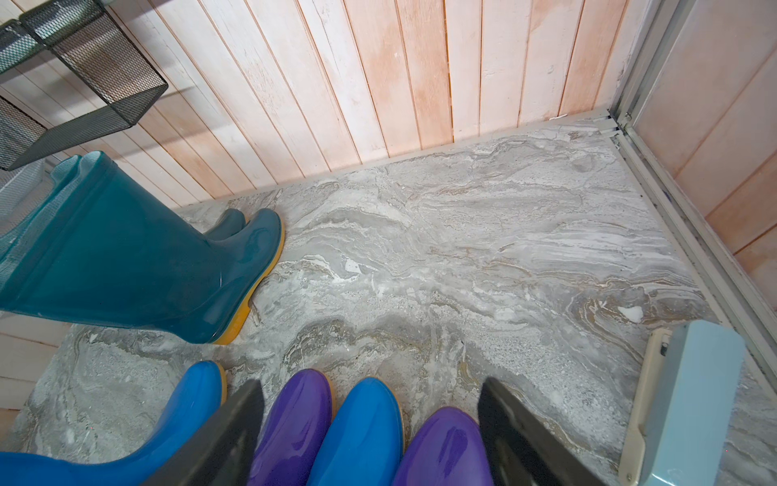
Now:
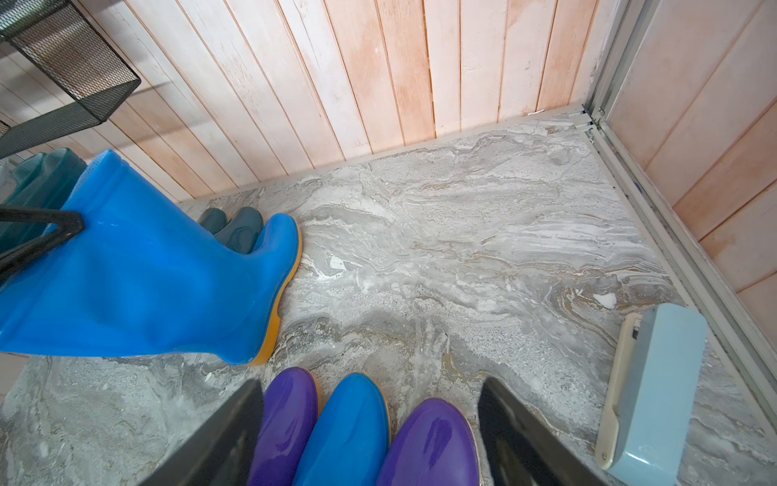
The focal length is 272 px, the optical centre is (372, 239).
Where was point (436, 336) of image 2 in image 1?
[451, 344]
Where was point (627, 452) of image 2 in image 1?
[654, 475]
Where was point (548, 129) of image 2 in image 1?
[571, 134]
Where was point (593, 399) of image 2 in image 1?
[617, 417]
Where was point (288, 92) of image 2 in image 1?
[307, 96]
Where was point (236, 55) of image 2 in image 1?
[258, 60]
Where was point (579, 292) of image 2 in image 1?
[603, 304]
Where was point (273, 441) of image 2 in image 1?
[289, 440]
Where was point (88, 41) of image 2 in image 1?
[120, 48]
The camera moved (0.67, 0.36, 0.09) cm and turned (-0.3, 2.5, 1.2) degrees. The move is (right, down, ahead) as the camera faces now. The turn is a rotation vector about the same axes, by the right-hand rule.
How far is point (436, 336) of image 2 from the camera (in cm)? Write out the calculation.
Same point in image 1: (451, 344)
Lens distortion: small
With the camera's turn undone = (451, 344) rotated by (0.3, -2.5, -1.2) degrees = (440, 340)
Disparity in x = 440 − 436 = 4 px, too small to triangulate
Depth by eye ≈ 35.2 cm
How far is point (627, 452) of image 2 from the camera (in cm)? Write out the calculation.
Same point in image 1: (654, 475)
Lens distortion: small, but non-square pixels can throw off triangulation
Depth by eye ≈ 21.9 cm
